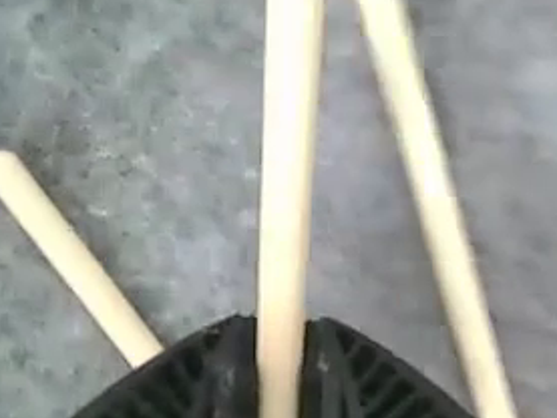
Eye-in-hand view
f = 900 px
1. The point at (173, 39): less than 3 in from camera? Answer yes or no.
no
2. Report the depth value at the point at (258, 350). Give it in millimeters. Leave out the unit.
127
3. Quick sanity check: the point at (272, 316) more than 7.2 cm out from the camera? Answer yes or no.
yes
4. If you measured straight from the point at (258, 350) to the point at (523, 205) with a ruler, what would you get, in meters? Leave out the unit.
0.047
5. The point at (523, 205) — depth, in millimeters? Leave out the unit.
138
